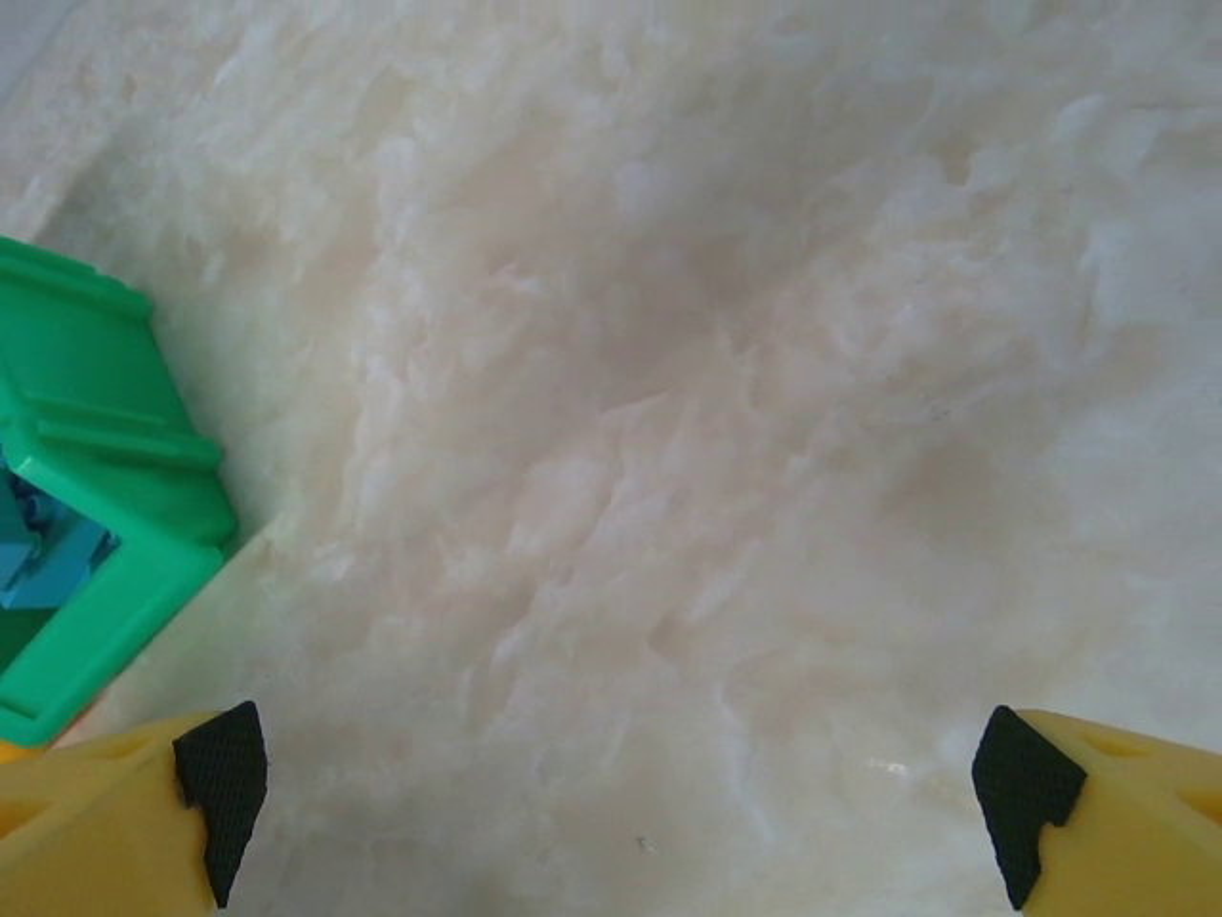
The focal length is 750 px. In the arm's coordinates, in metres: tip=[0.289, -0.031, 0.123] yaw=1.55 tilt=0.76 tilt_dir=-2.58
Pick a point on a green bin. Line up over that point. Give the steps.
Green bin: at (115, 574)
Where the gripper would land: (817, 665)
Offset right in the picture ~ -0.229 m
Offset up in the picture ~ 0.026 m
Picture right, in the arm's axes = (cos(yaw), sin(yaw)) = (cos(1.55), sin(1.55)) = (0.021, 1.000)
Picture up, in the arm's axes = (-sin(yaw), cos(yaw)) = (-1.000, 0.021)
Move = offset right * picture right + offset up * picture up = -0.229 * (0.021, 1.000) + 0.026 * (-1.000, 0.021) = (-0.031, -0.228) m
Goal = tip + move = (0.289, -0.031) + (-0.031, -0.228) = (0.258, -0.259) m
Length of the move = sqrt((-0.031)**2 + (-0.228)**2) = 0.230 m
Lined up before the move (within 0.02 m)? 0.230 >= 0.02, so no
